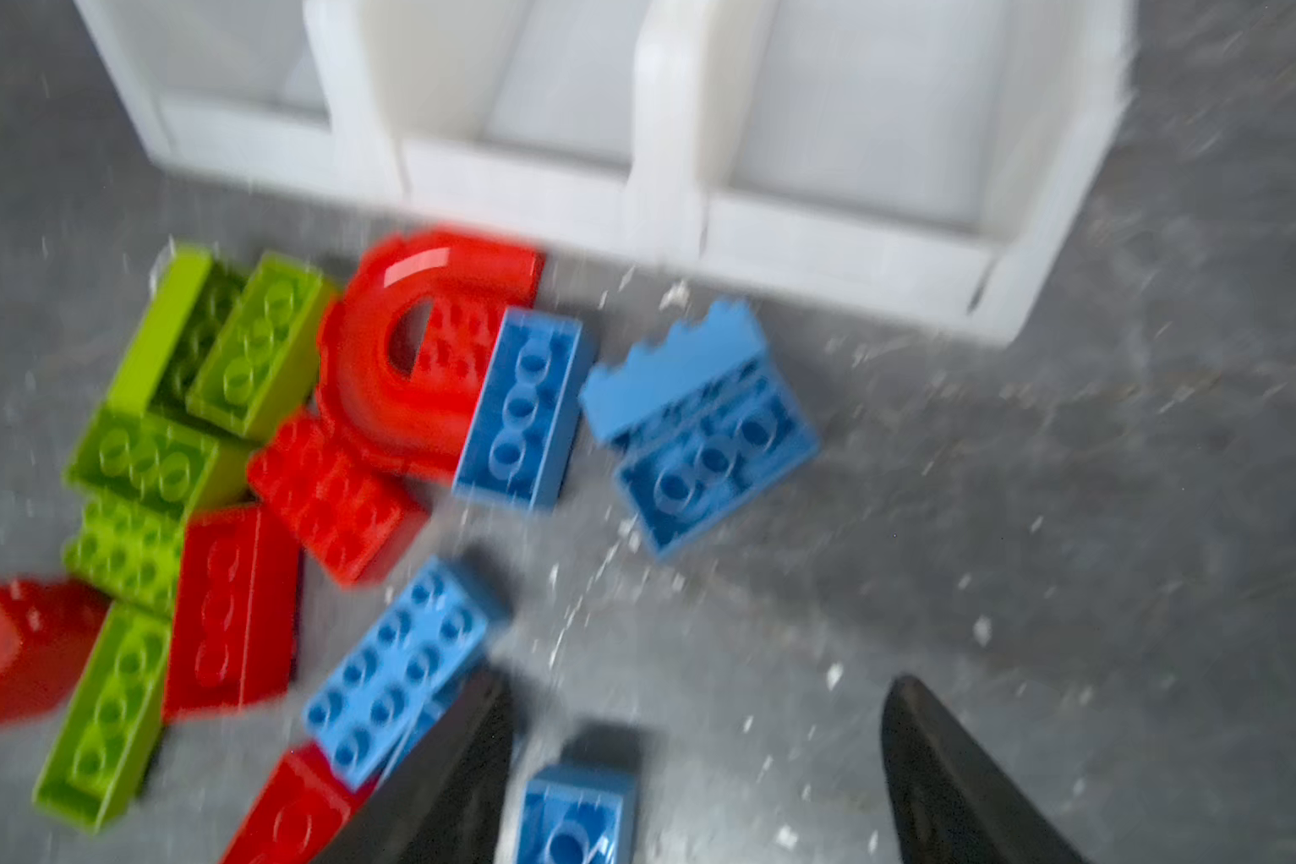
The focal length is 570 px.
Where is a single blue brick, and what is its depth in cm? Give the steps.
Position in the image: (575, 825)
Edge pixels: (520, 820), (633, 831)
Size in pixels = sqrt((633 - 520)^2 + (831 - 820)^2) = 114 px
True size ≈ 3.4 cm
Depth = focal length * true size / size in pixels = 570 * 3.4 / 114 = 17.0 cm
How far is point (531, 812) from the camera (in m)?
0.173
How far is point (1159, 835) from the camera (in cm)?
16.7
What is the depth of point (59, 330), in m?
0.274
